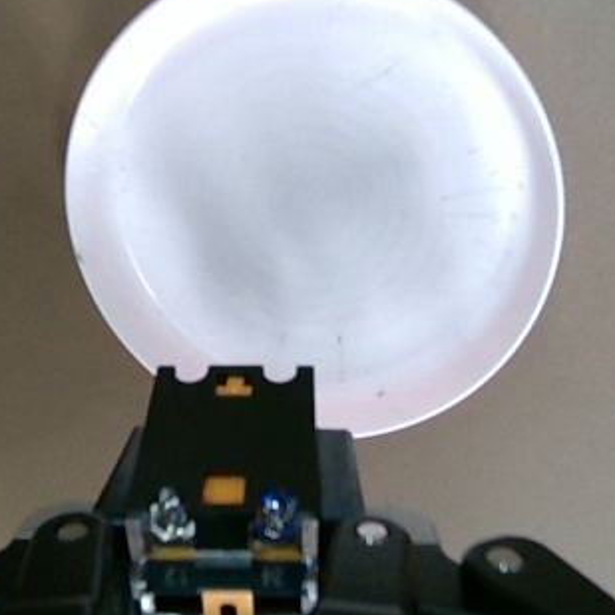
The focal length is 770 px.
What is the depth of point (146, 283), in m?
0.316
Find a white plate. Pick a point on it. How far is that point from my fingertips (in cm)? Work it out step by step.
Where the fingertips would meet: pixel (246, 477), depth ≈ 16.4 cm
White plate: pixel (317, 178), depth ≈ 29.6 cm
Forward = object depth - fingertip depth = 29.6 - 16.4 = 13.2 cm
Right of the fingertips ≈ 1.8 cm
Down from the fingertips ≈ -6.7 cm
Total distance = √(forward² + right² + down²) = √(13.2² + 1.8² + (-6.7)²) = 14.9 cm
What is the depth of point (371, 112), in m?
0.286
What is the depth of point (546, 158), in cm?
26.6
